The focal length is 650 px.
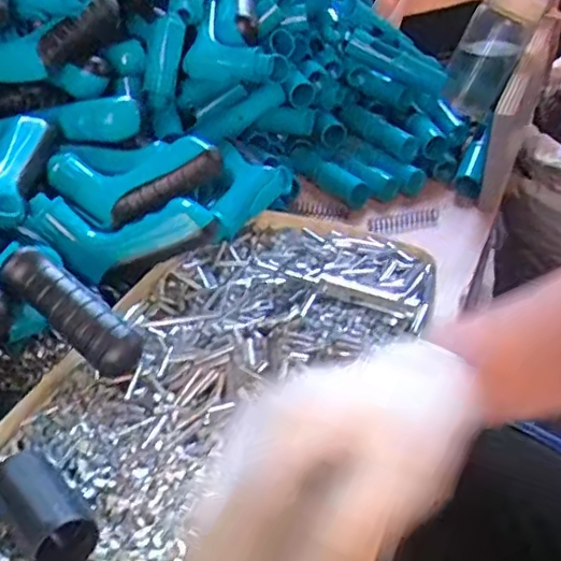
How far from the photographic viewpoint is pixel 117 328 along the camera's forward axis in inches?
16.93

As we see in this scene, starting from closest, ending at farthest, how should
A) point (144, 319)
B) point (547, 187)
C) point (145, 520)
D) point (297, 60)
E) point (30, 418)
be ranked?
point (145, 520) → point (30, 418) → point (144, 319) → point (297, 60) → point (547, 187)

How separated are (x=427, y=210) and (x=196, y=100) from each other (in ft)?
0.920

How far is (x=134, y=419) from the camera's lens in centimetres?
39.7

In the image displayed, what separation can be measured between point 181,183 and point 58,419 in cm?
21.0

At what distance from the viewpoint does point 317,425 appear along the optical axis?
0.229 meters

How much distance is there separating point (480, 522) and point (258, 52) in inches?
18.94

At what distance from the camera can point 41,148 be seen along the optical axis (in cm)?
55.5

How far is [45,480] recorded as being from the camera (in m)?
0.337

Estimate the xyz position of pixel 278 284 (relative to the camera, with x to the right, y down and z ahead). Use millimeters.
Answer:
(-1, 3, 523)

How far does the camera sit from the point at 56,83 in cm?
61.7

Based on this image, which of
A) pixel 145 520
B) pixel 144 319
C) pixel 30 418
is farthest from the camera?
pixel 144 319

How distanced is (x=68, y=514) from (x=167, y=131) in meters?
0.434

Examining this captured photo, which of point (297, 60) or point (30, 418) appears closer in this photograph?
point (30, 418)

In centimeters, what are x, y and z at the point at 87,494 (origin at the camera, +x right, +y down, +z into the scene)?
(-10.4, 11.6, 35.7)

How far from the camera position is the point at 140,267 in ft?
1.701

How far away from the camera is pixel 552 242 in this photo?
35.88 inches

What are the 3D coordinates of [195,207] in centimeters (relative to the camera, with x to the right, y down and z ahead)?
(-6.8, -5.8, 52.0)

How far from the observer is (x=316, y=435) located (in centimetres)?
22.5

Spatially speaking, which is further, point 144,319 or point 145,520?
point 144,319

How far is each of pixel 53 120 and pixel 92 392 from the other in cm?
28.0

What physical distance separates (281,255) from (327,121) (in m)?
0.260

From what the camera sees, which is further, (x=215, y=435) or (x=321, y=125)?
(x=321, y=125)
